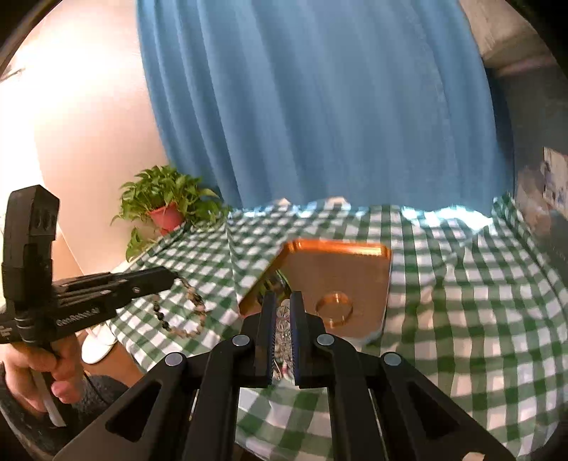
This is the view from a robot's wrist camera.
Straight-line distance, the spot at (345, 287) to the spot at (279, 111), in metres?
0.523
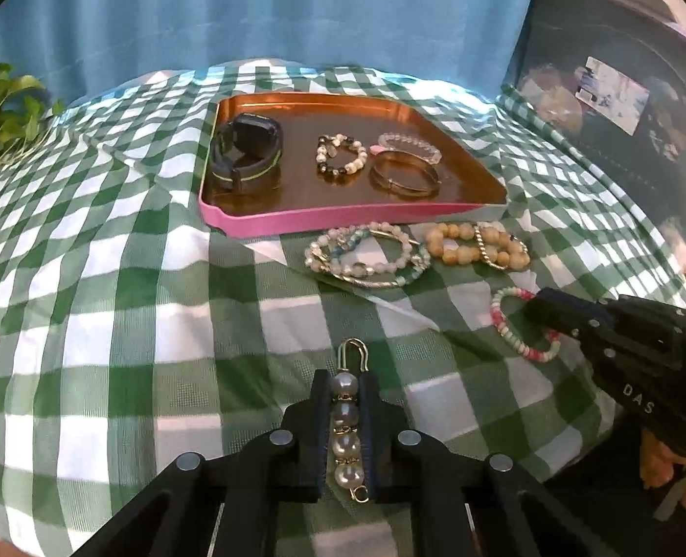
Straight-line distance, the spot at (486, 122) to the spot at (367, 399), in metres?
0.505
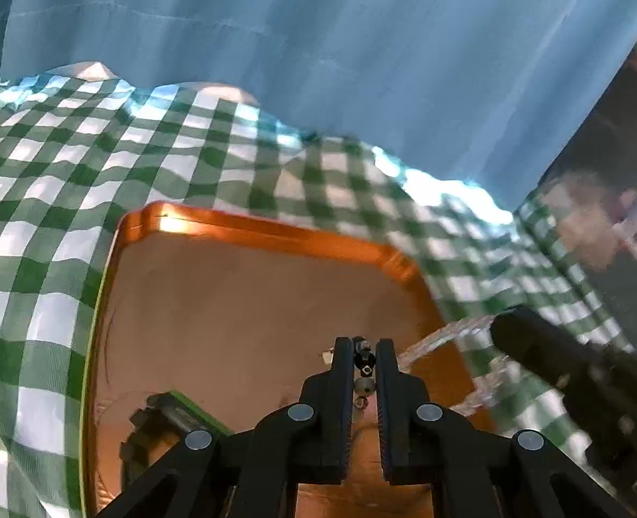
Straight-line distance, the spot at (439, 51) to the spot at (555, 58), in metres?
0.210
